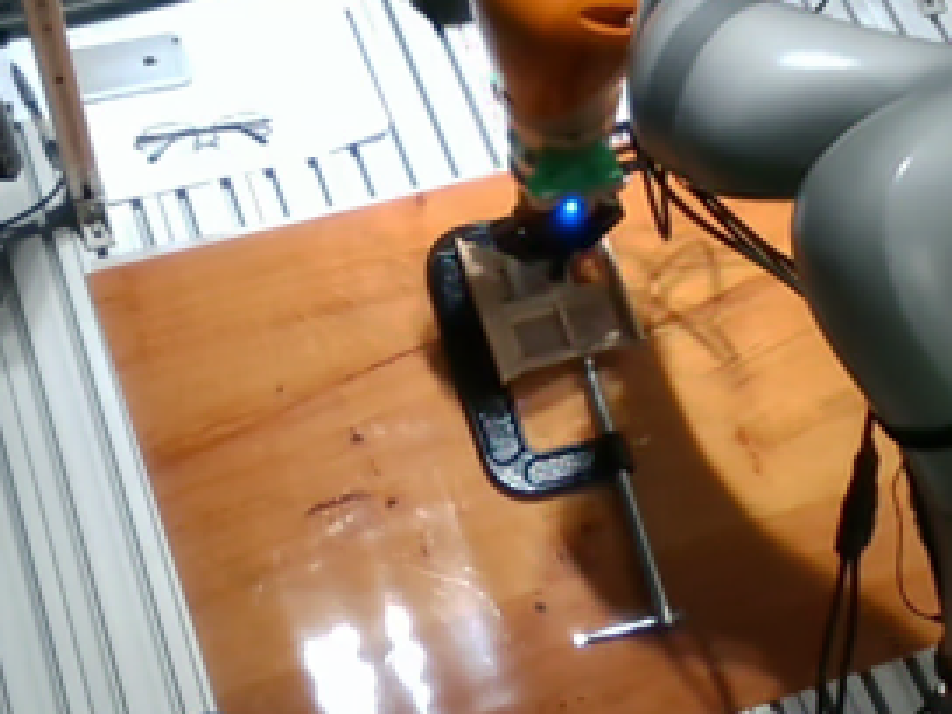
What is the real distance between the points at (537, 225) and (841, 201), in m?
0.583
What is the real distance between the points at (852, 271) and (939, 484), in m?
0.160
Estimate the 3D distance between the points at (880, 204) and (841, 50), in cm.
17.2
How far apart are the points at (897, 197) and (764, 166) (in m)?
0.170
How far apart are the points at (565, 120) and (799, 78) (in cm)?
29.2
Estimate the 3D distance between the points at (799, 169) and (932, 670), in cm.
33.2
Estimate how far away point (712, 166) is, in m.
1.038
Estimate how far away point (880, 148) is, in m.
0.890
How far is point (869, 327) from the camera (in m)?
0.895
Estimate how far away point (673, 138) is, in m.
1.049
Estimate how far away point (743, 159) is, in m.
1.023
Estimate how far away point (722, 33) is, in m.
1.022
